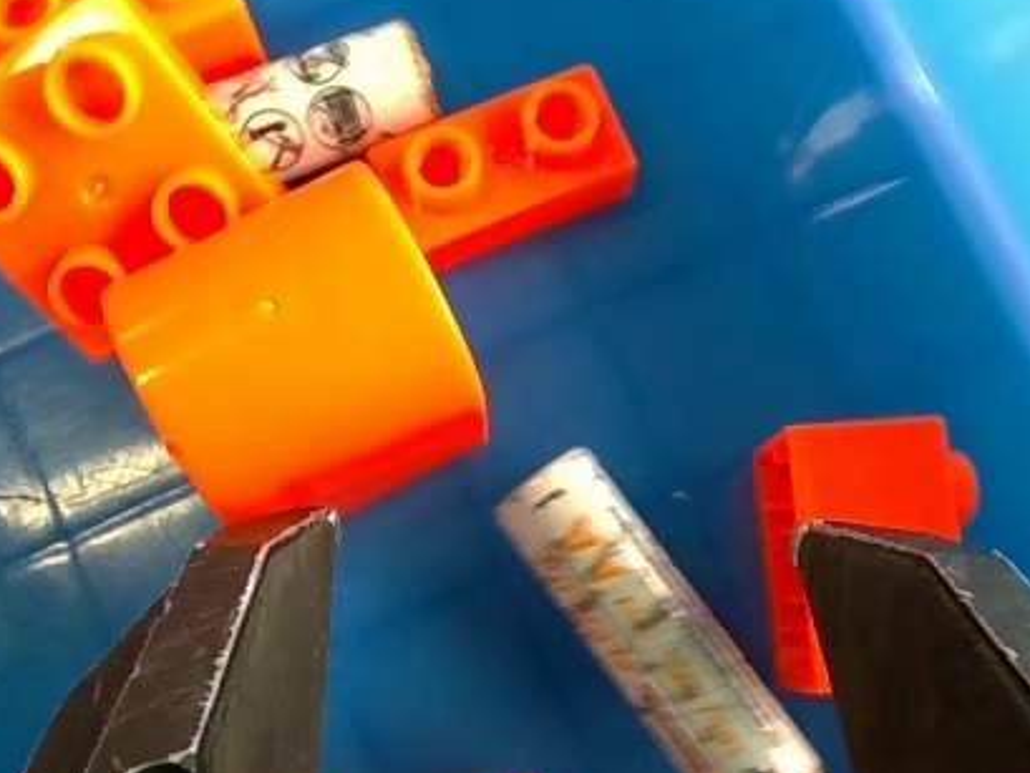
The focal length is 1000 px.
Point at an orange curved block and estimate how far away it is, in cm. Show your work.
Pixel: (300, 351)
Opposite edges: (156, 432), (440, 290)
Apparent size = sqrt((440 - 156)**2 + (432 - 290)**2) = 318 px
Physical size ~ 3.1 cm
Distance from the camera = focal length * physical size / apparent size = 1000 * 3.1 / 318 = 9.7 cm
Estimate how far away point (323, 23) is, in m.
0.134
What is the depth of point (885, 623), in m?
0.092
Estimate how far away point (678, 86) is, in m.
0.130
